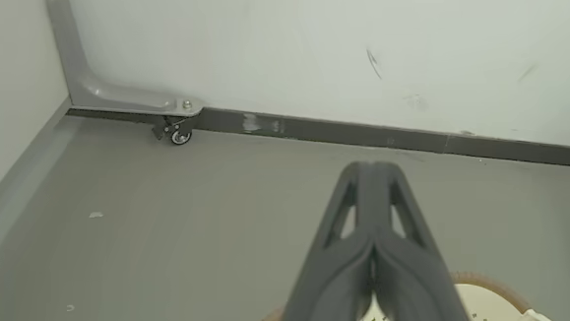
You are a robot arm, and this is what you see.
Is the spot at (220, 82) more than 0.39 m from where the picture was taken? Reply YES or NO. YES
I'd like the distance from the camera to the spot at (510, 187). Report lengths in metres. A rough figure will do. 0.79 m
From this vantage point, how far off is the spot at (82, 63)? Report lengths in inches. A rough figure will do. 32 in
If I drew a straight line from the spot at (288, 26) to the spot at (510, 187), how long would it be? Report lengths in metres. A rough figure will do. 0.47 m
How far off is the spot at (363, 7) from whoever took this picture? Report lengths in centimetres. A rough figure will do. 72 cm
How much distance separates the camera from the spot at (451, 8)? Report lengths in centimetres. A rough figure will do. 69 cm
